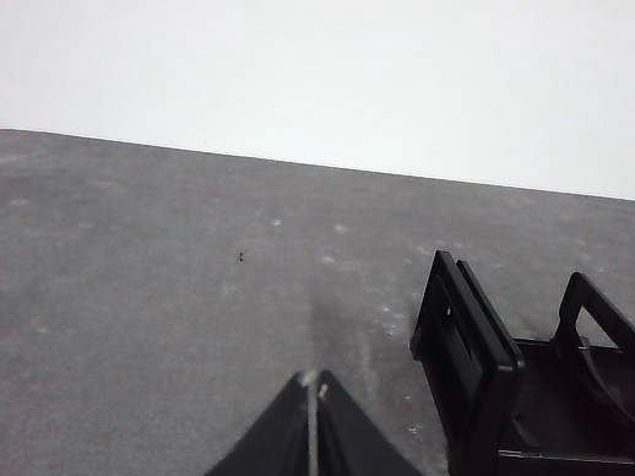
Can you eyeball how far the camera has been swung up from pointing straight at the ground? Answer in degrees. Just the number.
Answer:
65
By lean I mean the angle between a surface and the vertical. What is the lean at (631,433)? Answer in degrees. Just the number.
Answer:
4
